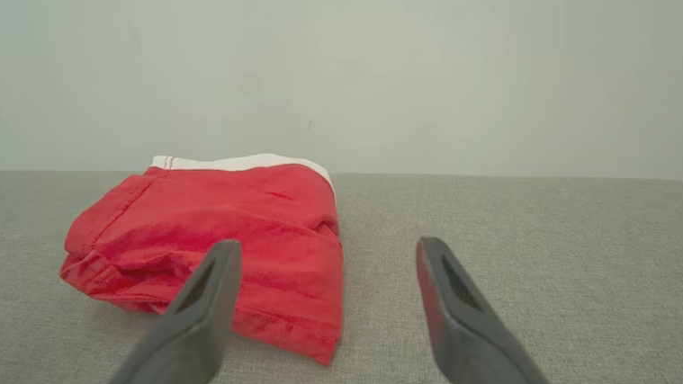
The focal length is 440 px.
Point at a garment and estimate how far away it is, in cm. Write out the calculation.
Location: (257, 199)
Endpoints: (99, 201), (341, 269)
Apparent size = √((341 - 99)² + (269 - 201)²) = 251 px
Real size ≈ 15.9 cm
Depth = focal length · real size / apparent size = 440 · 15.9 / 251 = 27.9 cm
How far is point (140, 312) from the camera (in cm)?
27.7
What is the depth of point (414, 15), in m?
0.577
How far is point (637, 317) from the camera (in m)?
0.261
